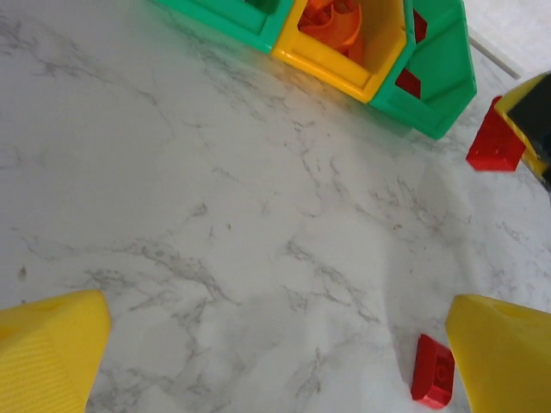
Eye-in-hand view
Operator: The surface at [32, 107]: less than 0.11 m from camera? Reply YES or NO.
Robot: NO.
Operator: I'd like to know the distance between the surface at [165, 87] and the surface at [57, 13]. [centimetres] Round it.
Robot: 9 cm.
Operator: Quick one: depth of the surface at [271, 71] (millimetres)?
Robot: 334 mm.
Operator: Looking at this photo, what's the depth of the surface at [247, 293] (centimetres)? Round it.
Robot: 26 cm.
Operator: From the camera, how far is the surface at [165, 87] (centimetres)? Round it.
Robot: 27 cm.
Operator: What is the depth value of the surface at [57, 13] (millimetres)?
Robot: 241 mm.
